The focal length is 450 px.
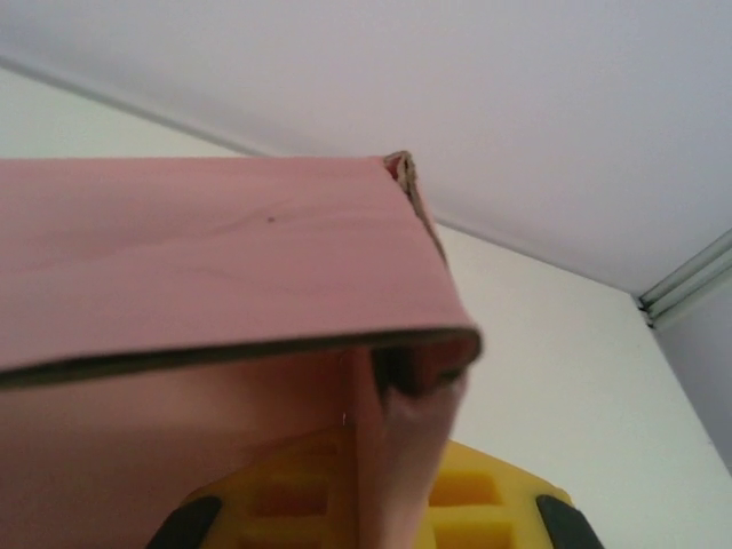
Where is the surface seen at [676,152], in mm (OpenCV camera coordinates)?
(338, -133, 484)

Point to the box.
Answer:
[217,247]

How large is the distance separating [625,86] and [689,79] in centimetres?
6.0

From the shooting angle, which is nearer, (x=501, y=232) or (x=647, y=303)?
(x=501, y=232)

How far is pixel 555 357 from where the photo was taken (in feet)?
1.407

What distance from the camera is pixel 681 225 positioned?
559mm

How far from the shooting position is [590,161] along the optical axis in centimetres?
49.3

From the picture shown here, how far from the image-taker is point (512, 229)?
0.561 metres

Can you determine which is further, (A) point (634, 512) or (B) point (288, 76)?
(B) point (288, 76)

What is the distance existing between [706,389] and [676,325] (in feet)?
0.321

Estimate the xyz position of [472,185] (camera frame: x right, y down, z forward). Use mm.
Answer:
(121, -101, 514)

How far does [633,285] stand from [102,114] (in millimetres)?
680

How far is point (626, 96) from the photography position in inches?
17.27

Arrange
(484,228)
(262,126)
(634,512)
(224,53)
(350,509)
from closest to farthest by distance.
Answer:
(350,509)
(634,512)
(224,53)
(262,126)
(484,228)

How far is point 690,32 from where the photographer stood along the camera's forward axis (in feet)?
1.298

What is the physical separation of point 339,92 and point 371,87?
0.103ft

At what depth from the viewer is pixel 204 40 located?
398 millimetres

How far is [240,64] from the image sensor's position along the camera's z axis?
1.358 ft
